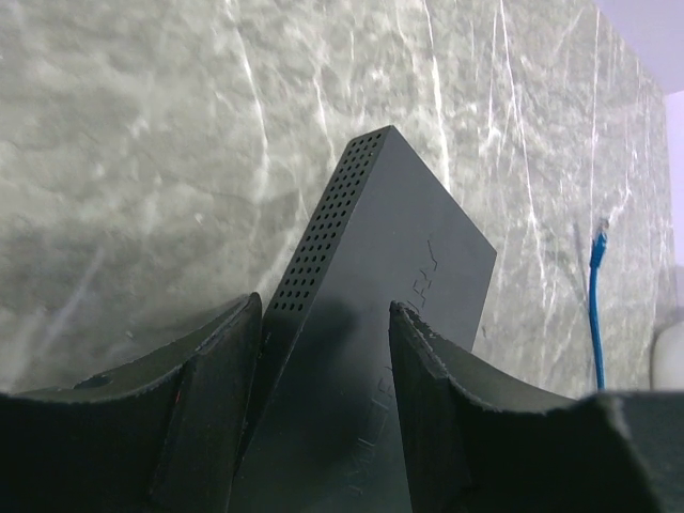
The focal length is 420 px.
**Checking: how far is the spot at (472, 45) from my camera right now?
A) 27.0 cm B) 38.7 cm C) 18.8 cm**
A

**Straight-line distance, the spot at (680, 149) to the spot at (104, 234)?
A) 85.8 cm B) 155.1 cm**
A

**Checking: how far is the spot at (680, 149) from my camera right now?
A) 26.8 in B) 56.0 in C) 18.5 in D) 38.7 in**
A

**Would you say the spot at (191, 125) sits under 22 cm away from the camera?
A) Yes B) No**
A

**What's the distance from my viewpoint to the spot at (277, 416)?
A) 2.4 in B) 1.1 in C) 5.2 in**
C

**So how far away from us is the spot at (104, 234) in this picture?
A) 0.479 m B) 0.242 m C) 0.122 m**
C

